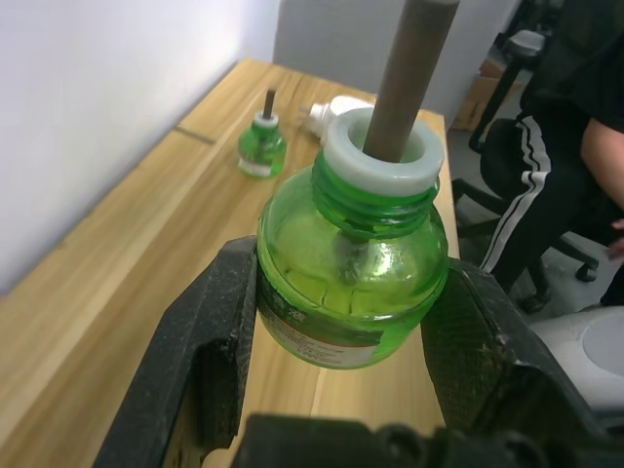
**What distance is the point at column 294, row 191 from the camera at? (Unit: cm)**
Maybe 8.2 centimetres.

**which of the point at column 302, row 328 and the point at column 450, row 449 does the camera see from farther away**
The point at column 302, row 328 is further away.

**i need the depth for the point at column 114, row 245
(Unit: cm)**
About 29.0 centimetres.

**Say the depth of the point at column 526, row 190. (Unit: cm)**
Estimated at 89.8 centimetres.

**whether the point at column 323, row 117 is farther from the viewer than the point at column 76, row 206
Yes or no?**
Yes.

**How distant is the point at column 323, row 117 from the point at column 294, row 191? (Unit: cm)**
It comes to 34.4 centimetres.

